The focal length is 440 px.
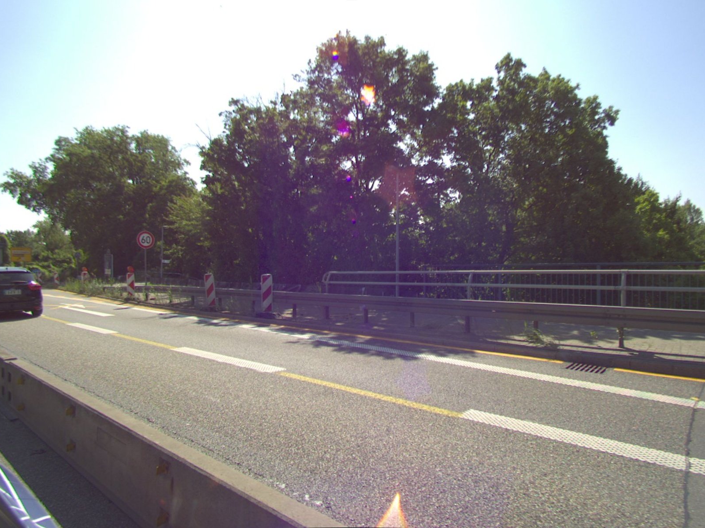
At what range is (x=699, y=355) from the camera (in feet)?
20.8

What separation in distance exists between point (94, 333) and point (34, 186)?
58805mm

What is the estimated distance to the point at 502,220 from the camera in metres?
14.8

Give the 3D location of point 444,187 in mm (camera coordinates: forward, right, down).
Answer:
(13508, 2847, -2292)

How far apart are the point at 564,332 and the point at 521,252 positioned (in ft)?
13.9

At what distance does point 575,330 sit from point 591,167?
573 centimetres

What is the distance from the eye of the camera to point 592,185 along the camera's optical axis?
40.6 ft

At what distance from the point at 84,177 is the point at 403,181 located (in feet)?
152

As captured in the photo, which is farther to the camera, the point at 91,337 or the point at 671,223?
the point at 671,223

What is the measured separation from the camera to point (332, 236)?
1815 cm

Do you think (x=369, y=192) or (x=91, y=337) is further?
(x=369, y=192)

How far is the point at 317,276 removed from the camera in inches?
760

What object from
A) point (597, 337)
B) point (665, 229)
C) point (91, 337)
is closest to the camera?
point (597, 337)

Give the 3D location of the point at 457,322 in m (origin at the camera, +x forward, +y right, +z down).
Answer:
(8.81, 2.11, 1.14)

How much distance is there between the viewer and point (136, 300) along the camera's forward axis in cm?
2120

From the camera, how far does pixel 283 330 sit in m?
10.9

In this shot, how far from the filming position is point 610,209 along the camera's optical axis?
39.9 feet

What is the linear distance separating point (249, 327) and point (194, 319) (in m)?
2.99

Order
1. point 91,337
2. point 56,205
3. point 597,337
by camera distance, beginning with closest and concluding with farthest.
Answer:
point 597,337, point 91,337, point 56,205

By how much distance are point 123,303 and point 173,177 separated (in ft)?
130

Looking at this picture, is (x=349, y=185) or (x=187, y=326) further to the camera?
(x=349, y=185)

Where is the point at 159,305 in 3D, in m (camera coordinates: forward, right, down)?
(18.43, -8.09, 1.68)

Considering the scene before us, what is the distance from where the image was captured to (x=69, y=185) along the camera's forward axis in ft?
160
